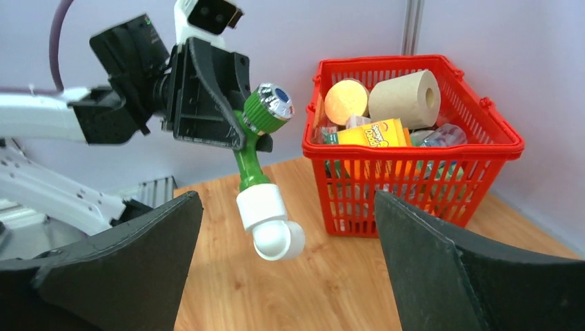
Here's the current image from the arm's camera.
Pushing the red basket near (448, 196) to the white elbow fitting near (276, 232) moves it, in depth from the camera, closer
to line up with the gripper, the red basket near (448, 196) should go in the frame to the left.
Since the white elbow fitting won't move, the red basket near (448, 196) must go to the left in the image to meet it.
